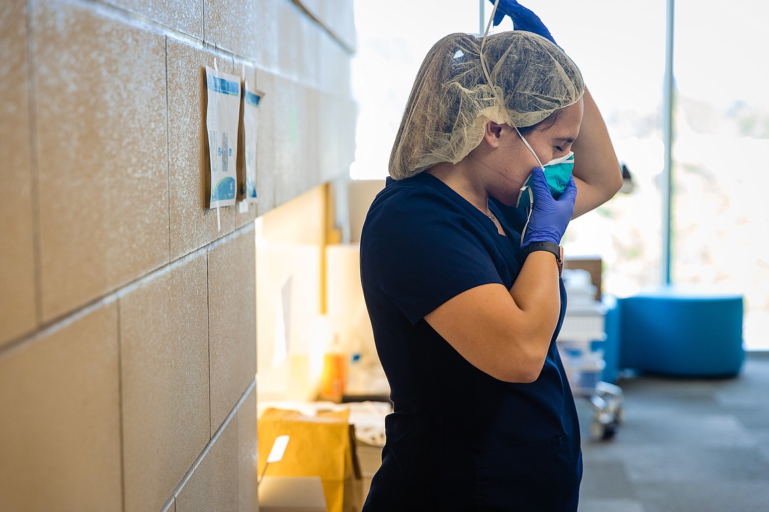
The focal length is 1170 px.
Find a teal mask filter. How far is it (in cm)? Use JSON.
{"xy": [551, 173], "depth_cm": 162.0}
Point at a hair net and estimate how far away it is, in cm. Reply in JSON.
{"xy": [478, 100], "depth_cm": 154.0}
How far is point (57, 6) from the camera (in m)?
1.04
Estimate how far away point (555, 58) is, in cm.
159.0
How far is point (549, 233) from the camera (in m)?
1.57
